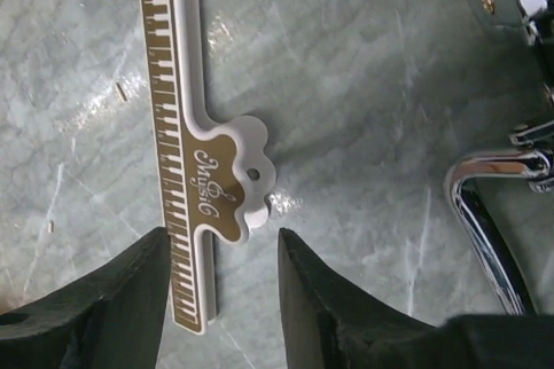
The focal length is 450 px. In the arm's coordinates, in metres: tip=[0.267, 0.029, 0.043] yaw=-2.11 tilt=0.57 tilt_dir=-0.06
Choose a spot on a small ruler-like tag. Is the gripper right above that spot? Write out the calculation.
Small ruler-like tag: at (216, 173)
Where the gripper would land: (235, 219)
Offset right in the picture ≈ -0.008 m
Offset up in the picture ≈ 0.015 m
Picture right, in the arm's axes = (cos(yaw), sin(yaw)) = (cos(-2.11), sin(-2.11)) = (-0.513, -0.858)
Picture up, in the arm's axes = (-sin(yaw), cos(yaw)) = (0.858, -0.513)
Move = offset right · picture right + offset up · picture up = -0.008 · (-0.513, -0.858) + 0.015 · (0.858, -0.513) = (0.017, -0.001) m
New position = tip + move = (0.267, 0.029) + (0.017, -0.001) = (0.284, 0.028) m
Length of the move = √(0.017² + (-0.001)²) = 0.017 m
Lined up (within 0.02 m)? 0.017 < 0.02, so yes
